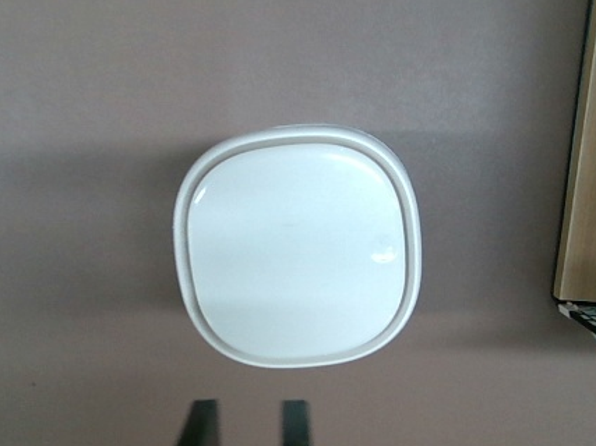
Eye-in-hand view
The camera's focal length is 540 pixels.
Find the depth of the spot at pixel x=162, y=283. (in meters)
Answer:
about 0.431 m
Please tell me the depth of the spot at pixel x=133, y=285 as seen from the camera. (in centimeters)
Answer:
about 43.1 cm
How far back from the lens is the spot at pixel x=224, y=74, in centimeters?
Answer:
about 40.1 cm
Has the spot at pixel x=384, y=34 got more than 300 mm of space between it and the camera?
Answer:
yes
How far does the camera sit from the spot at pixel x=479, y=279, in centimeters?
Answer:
about 42.5 cm
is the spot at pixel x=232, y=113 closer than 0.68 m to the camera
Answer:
yes
